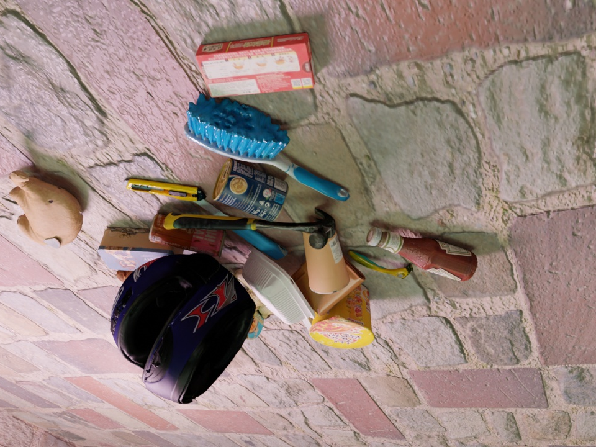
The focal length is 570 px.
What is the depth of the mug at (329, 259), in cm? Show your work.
Edges: (310, 234), (318, 294)
Physical span ≈ 11.3 cm
Apparent span = √((318 - 310)² + (294 - 234)²) = 61 px
Distance = focal length · physical span / apparent span = 570 · 11.3 / 61 = 105.6 cm
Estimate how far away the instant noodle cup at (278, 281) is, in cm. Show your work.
Edges: (249, 254), (313, 318)
Physical span ≈ 18.7 cm
Apparent span = √((313 - 249)² + (318 - 254)²) = 91 px
Distance = focal length · physical span / apparent span = 570 · 18.7 / 91 = 117.1 cm
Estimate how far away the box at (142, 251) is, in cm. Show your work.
Edges: (97, 252), (182, 252)
Physical span ≈ 18.0 cm
Apparent span = 182 - 97 = 85 px
Distance = focal length · physical span / apparent span = 570 · 18.0 / 85 = 120.7 cm
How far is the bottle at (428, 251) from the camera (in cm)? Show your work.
Edges: (367, 233), (476, 269)
Physical span ≈ 21.0 cm
Apparent span = √((476 - 367)² + (269 - 233)²) = 115 px
Distance = focal length · physical span / apparent span = 570 · 21.0 / 115 = 104.1 cm
